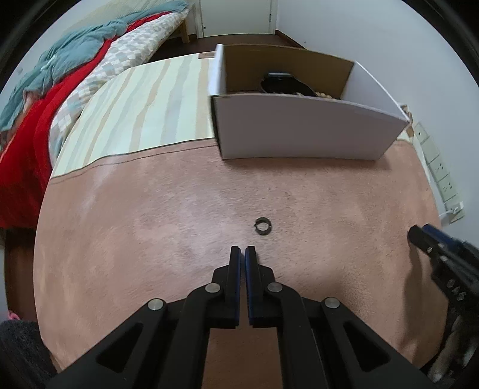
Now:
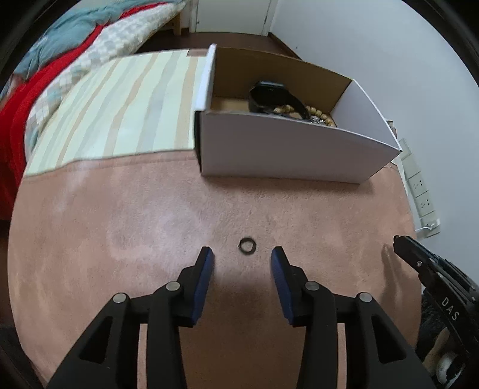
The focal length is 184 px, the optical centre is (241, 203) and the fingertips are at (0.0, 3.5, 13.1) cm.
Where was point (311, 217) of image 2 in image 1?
[329, 191]
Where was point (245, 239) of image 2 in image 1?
[261, 220]
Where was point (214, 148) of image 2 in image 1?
[231, 130]
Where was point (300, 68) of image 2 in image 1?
[303, 55]
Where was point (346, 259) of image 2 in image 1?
[368, 233]
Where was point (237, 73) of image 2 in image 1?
[246, 68]
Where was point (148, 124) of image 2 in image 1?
[169, 121]
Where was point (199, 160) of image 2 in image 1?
[218, 143]
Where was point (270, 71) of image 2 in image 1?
[276, 62]
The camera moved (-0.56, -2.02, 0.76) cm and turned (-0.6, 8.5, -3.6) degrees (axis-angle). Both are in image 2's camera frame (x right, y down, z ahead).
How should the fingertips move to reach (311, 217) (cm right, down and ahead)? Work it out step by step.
Match in image 1: (329, 191)
Lens distortion: small
Without the rotation = (329, 191) rotated by (0.6, -8.5, 3.6) degrees = (298, 194)
Disparity in y = 194 - 217 = -23 px
Pixels from centre = 194 - 203 = -9 px
Depth = (focal length × move down - pixels from centre × move ahead) / disparity = (184 × (-2.02) - (-9) × 0.76) / (-23) = (-371.68 - (-6.84)) / (-23) = -364.84 / (-23) = 15.9 cm
Right of the camera ≈ 6.5 cm
Down from the camera ≈ 1.3 cm
Offset = (right, down, depth) - fingertips = (6.5, 1.3, 15.9) - (0.0, 3.5, 13.1) = (6.5, -2.2, 2.8) cm
Would closing now pinch that exact spot? no
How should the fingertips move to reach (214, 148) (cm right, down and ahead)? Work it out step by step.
Match in image 1: (231, 130)
Lens distortion: too large to triangulate
Estimated depth ≈ 12.0 cm
Right of the camera = (x - centre x) × depth / focal length = (214 - 241) × 12.0 / 184 = -1.8 cm
Down from the camera = (y - centre y) × depth / focal length = (148 - 203) × 12.0 / 184 = -3.6 cm
Offset = (right, down, depth) - fingertips = (-1.8, -3.6, 12.0) - (0.0, 3.5, 13.1) = (-1.8, -7.1, -1.1) cm
Would closing now pinch that exact spot? no
